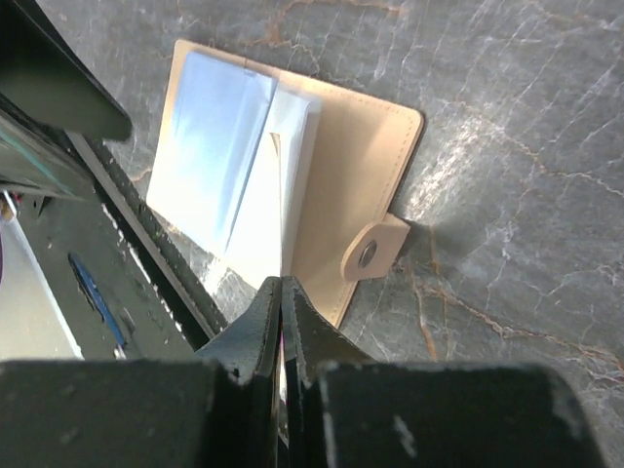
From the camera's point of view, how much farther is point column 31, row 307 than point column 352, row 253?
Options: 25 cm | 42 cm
25 cm
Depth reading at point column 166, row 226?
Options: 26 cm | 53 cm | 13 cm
26 cm
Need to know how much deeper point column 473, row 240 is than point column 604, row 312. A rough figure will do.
2 cm.
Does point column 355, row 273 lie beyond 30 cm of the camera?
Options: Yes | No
No
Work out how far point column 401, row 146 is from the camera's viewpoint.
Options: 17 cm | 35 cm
17 cm
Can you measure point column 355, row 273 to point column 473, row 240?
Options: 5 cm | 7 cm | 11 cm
5 cm
